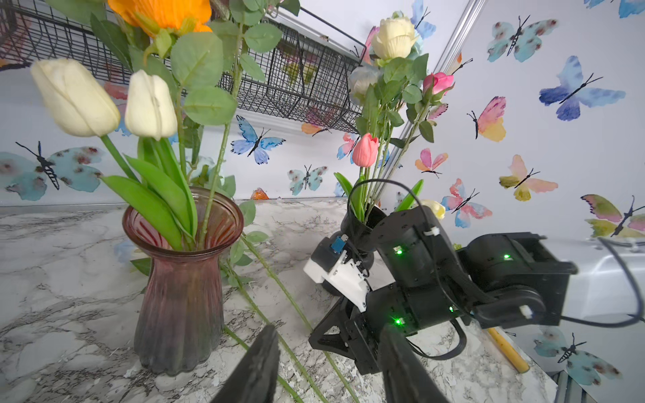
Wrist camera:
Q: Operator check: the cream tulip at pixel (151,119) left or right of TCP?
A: Left, I think.
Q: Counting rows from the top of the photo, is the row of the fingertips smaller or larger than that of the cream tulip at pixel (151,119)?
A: The row number is larger for the fingertips.
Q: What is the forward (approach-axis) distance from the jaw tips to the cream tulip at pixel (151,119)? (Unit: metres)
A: About 0.11 metres along the axis.
